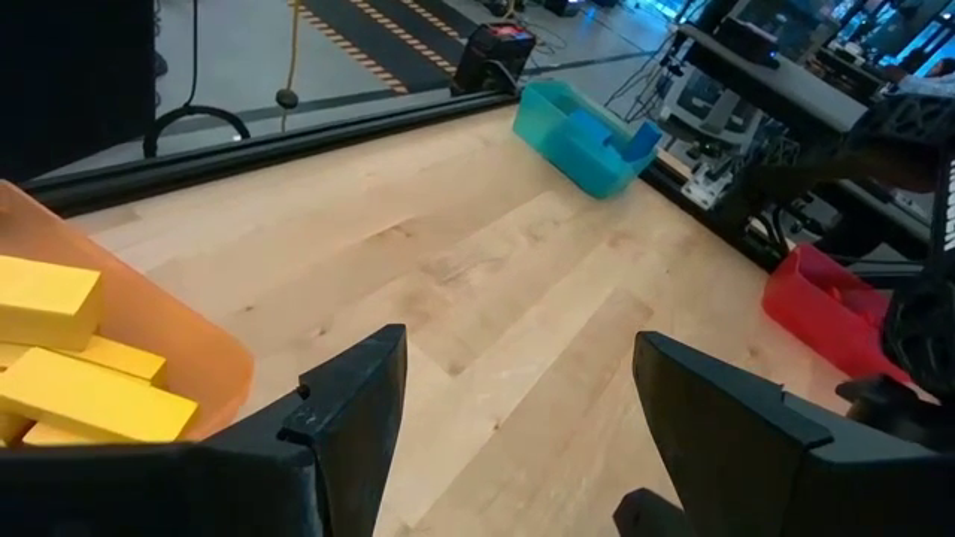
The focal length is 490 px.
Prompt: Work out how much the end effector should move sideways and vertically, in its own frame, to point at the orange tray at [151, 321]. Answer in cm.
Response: Move 19 centimetres to the left and 6 centimetres down.

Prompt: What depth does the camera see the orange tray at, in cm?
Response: About 26 centimetres from the camera.

